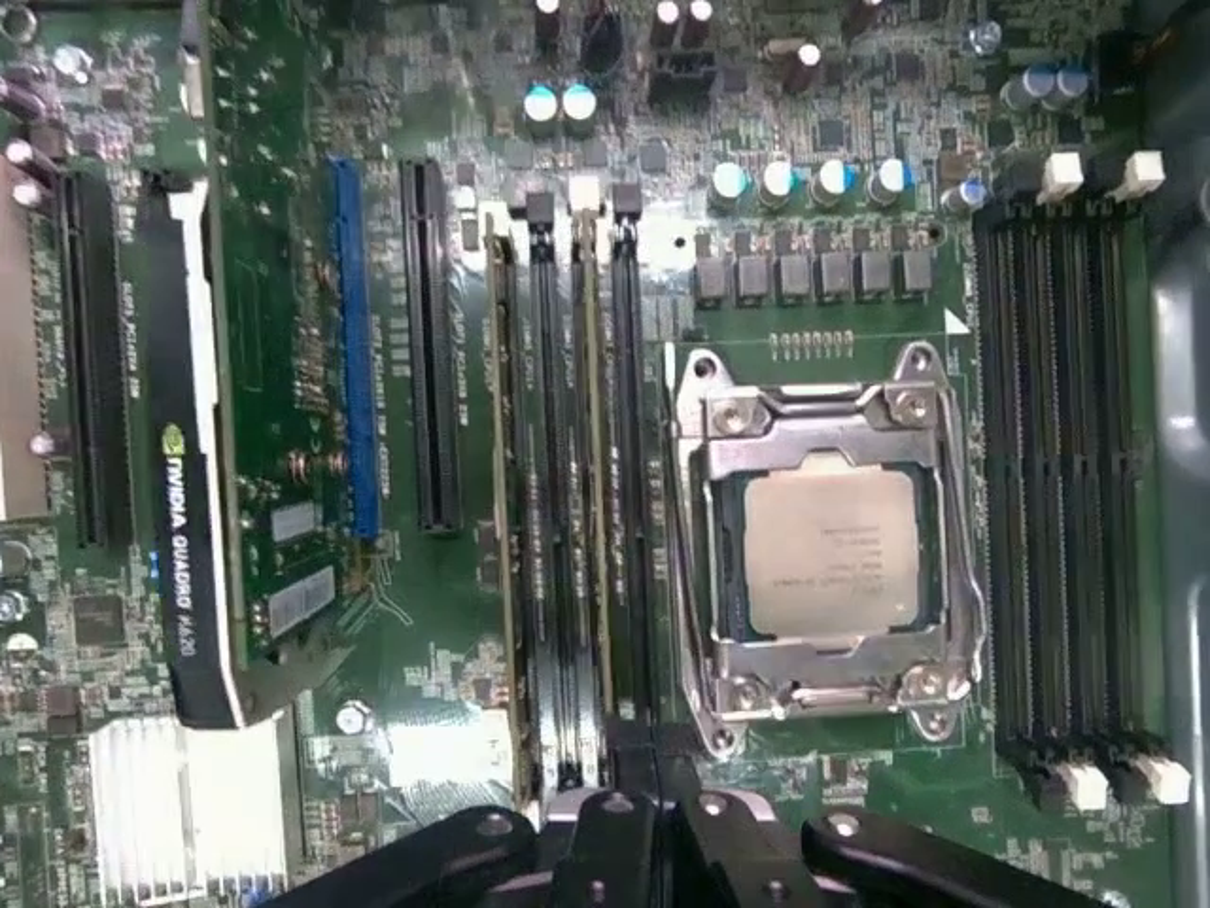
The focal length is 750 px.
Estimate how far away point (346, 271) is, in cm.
18.0
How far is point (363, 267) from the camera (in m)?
0.185
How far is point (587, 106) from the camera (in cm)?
17.9
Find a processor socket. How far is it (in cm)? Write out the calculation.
Location: (832, 551)
Edge pixels: (811, 387), (836, 713)
Apparent span = √((836 - 811)² + (713 - 387)²) = 327 px
Real span ≈ 8.2 cm
Depth = focal length · real span / apparent span = 750 · 8.2 / 327 = 18.8 cm
